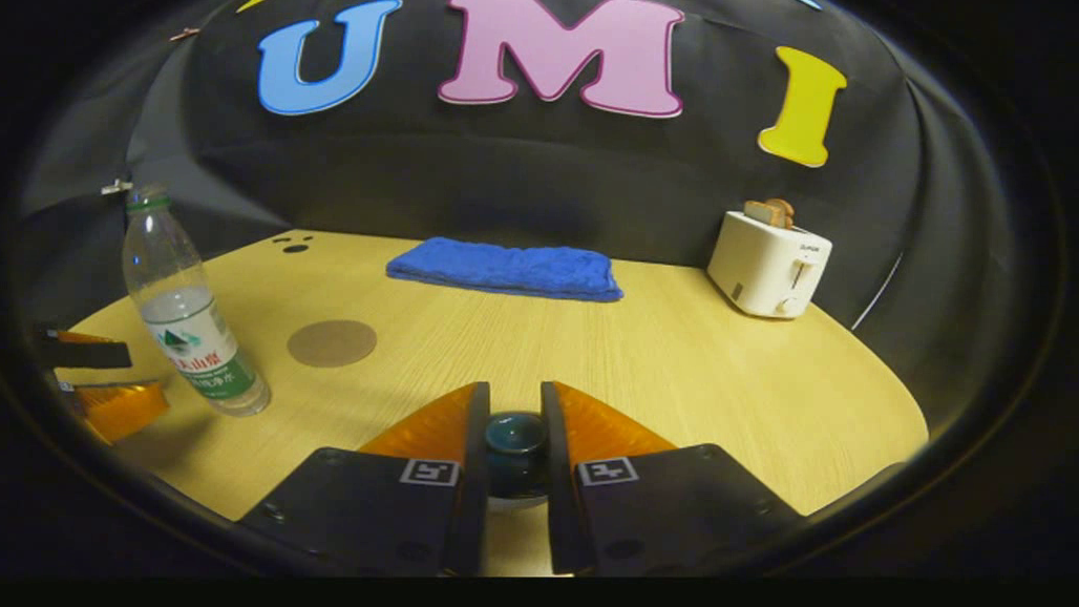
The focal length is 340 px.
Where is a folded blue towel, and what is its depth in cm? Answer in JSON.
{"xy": [506, 268], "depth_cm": 54.6}
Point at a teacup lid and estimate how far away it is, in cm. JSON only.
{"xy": [514, 439], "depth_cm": 10.5}
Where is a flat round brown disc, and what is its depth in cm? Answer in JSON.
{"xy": [333, 342], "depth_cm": 32.8}
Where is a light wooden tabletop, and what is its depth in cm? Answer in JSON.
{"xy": [680, 351], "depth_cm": 36.7}
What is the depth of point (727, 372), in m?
0.319
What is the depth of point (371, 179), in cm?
60.4
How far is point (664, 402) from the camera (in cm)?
27.8
